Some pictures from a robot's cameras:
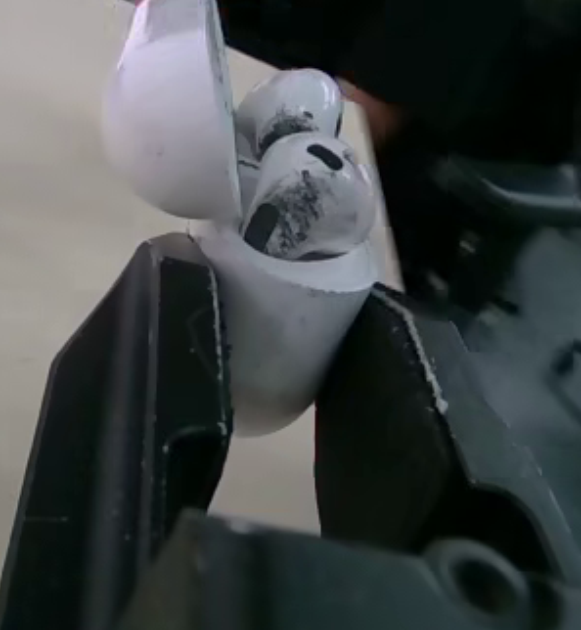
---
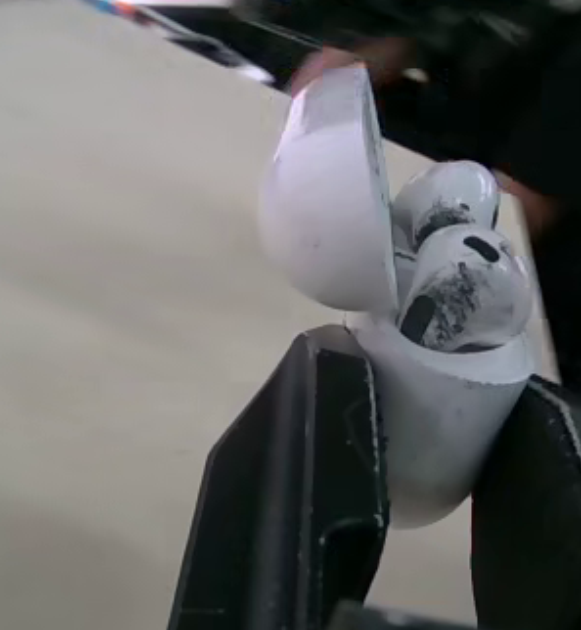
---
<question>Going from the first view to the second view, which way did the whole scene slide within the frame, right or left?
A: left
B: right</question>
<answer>B</answer>
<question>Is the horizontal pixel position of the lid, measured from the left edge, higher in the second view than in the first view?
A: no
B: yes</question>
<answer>B</answer>
